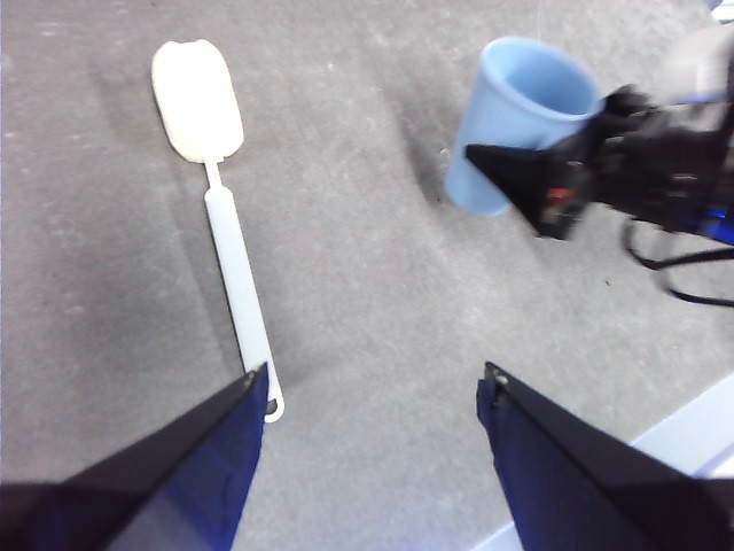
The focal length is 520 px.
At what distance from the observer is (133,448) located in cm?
8.9

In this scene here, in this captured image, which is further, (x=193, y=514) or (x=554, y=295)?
(x=554, y=295)

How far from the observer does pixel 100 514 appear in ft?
0.21

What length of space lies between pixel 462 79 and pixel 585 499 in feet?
1.76

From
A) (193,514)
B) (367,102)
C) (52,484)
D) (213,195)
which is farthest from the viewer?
(367,102)

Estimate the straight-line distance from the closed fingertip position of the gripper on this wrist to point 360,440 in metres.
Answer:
0.24

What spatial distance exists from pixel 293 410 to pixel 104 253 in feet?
0.54

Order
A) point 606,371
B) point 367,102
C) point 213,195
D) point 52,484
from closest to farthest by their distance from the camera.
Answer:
1. point 52,484
2. point 213,195
3. point 606,371
4. point 367,102

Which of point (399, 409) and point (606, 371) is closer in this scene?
point (399, 409)

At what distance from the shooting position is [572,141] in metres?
0.34

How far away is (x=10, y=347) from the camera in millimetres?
306

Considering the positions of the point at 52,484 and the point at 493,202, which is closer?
the point at 52,484

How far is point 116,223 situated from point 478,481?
311 millimetres

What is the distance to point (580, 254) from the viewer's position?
0.51m

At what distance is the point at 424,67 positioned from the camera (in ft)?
1.78

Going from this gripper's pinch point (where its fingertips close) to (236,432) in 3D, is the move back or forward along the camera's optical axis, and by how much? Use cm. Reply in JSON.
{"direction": "back", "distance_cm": 2.6}

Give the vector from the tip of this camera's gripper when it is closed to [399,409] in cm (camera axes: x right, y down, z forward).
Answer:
(1.7, 6.9, 24.1)

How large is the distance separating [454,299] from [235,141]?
0.21 meters

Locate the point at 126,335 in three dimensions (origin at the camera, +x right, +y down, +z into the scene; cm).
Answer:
(-15.8, 3.8, 33.1)

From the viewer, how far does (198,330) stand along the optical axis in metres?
0.35

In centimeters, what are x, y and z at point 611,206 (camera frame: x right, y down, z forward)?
(15.3, -4.6, 33.9)

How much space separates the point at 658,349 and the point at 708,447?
9.3 cm

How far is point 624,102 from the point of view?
0.34m

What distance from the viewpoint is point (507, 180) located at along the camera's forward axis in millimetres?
365

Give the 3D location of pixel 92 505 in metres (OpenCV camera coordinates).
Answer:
(-0.035, 0.028, 0.064)

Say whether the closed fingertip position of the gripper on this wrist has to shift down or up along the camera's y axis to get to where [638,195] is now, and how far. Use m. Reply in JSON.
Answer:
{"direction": "up", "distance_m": 0.076}

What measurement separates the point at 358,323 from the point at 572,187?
0.18 meters
